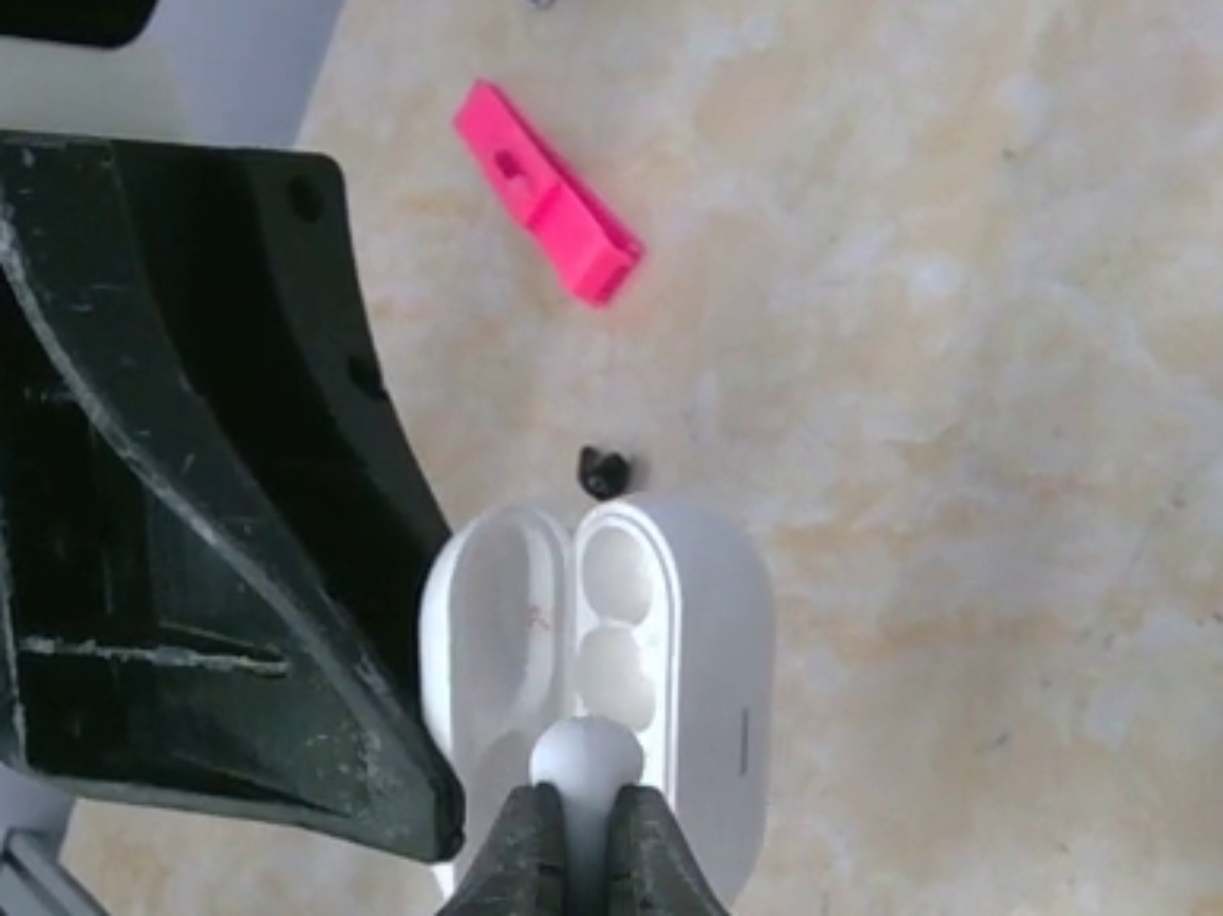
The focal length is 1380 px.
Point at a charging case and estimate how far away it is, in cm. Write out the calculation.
Location: (600, 619)
Edge pixels: (421, 684), (766, 702)
Size in pixels = sqrt((766 - 421)^2 + (702 - 684)^2) = 345 px
True size: about 4.8 cm
Distance from the camera = focal length * true size / size in pixels = 1380 * 4.8 / 345 = 19.2 cm
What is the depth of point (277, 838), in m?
0.598
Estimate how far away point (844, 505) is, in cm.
42.3
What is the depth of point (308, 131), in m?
0.729
